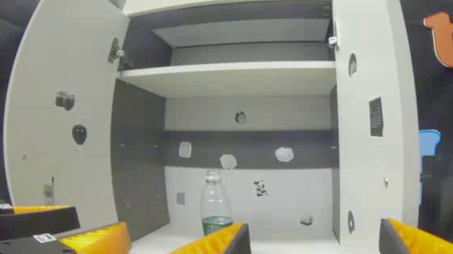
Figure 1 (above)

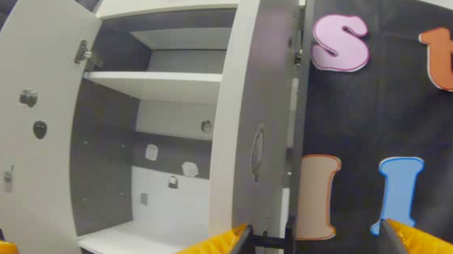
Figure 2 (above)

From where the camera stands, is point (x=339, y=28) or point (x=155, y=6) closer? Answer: That would be point (x=155, y=6).
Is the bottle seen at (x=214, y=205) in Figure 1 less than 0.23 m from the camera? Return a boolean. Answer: False
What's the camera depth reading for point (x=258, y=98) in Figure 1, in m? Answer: Depth: 0.700 m.
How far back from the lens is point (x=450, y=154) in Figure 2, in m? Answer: Its depth is about 0.584 m.
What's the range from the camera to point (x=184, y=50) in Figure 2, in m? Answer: Roughly 0.730 m.
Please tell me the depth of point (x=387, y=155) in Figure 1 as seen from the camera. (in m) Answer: Depth: 0.189 m.
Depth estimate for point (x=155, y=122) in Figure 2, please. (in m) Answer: Roughly 0.749 m.
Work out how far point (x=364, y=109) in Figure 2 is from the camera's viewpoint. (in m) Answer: Point (x=364, y=109) in Figure 2 sits about 0.676 m away.
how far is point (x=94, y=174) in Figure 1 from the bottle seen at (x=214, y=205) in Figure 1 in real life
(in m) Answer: Looks like 0.253 m.
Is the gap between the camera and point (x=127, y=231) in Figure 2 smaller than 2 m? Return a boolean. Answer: True
